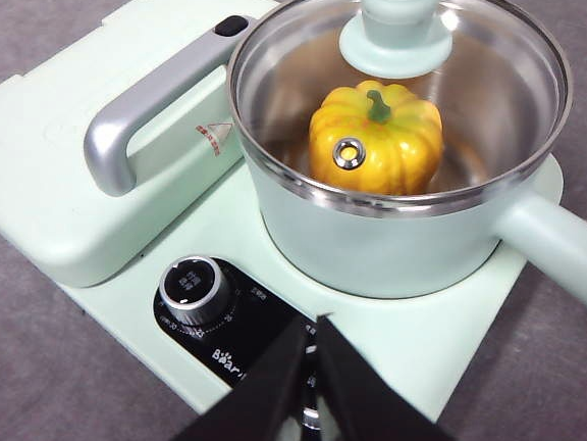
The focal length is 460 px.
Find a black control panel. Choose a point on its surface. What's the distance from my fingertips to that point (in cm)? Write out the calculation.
Where the fingertips would meet: at (312, 332), depth: about 12.3 cm
Black control panel: at (230, 331), depth: about 24.8 cm
Ahead = object depth - fingertip depth = 24.8 - 12.3 = 12.5 cm
Right of the fingertips: about -4.3 cm
Down from the fingertips: about 2.9 cm
Straight-line distance = sqrt(ahead^2 + right^2 + down^2) = sqrt(12.5^2 + (-4.3)^2 + 2.9^2) = 13.5 cm
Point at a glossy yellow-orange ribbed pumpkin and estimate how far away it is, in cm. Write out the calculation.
Position in the image: (377, 136)
Edges: (309, 127), (442, 146)
Apparent span = sqrt((442 - 309)^2 + (146 - 127)^2) = 134 px
True span: about 7.7 cm
Depth = focal length * true span / apparent span = 460 * 7.7 / 134 = 26.4 cm
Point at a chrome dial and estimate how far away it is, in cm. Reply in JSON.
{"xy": [194, 288], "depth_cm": 24.1}
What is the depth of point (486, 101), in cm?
25.7
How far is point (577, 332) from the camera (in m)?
0.291
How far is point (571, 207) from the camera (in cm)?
34.3
